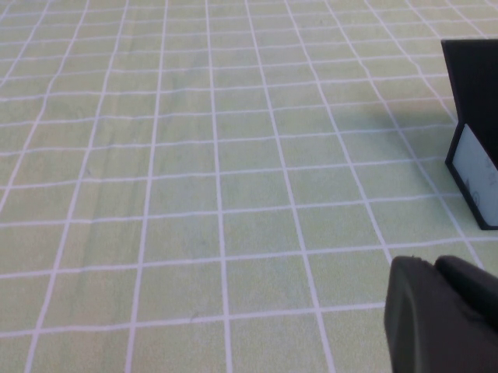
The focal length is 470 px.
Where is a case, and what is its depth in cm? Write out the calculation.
Pixel: (474, 116)
Endpoints: (469, 40), (469, 207)
Size in the image = 207 − 40 = 167 px
Actual size ≈ 11.1 cm
Depth = focal length × actual size ÷ size in the image = 470 × 11.1 ÷ 167 = 31.2 cm
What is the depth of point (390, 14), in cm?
53.7
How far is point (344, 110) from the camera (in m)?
0.402
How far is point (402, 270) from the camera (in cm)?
10.5
